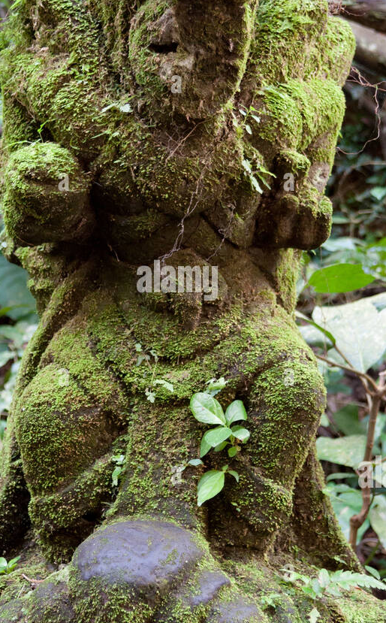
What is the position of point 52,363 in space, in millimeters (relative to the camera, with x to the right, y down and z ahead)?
(-368, 136, 2382)

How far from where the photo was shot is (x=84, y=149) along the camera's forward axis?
2.25 metres

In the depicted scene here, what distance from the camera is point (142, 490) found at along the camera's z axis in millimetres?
2190

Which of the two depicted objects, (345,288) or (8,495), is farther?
(345,288)

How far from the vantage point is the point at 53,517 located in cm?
223

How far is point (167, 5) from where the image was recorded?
2.06m

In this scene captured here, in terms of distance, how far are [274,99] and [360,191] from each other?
396 cm

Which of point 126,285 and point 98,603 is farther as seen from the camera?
point 126,285

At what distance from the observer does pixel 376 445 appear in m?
4.31

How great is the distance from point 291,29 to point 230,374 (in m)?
0.93

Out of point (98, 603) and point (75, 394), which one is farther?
point (75, 394)

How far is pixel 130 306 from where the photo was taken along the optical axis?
2.41 m

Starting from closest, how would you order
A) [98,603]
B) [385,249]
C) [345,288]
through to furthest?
[98,603] → [345,288] → [385,249]

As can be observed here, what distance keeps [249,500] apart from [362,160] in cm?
427

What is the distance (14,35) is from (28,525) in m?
1.36

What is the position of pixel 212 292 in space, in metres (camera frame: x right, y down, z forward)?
(0.05, -0.05, 2.36)

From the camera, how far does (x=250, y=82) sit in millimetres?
2342

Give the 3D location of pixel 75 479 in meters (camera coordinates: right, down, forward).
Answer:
(-0.29, 0.42, 2.24)

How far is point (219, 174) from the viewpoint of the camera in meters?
2.25

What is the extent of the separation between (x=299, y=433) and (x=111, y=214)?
74 centimetres

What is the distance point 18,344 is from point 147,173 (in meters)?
2.50

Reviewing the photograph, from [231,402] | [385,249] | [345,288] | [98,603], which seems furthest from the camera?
[385,249]

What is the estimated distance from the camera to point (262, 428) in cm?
220
